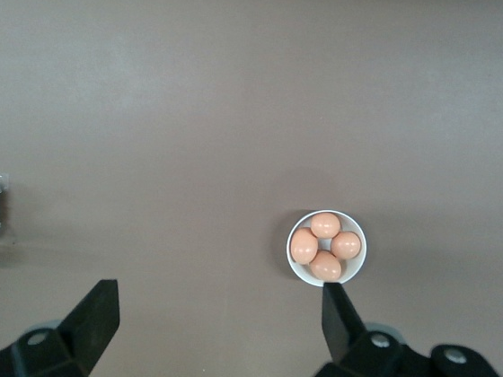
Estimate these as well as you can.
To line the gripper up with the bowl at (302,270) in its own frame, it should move 3.9 in to the right and 5.8 in down.
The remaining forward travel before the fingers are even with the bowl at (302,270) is 13.8 in.
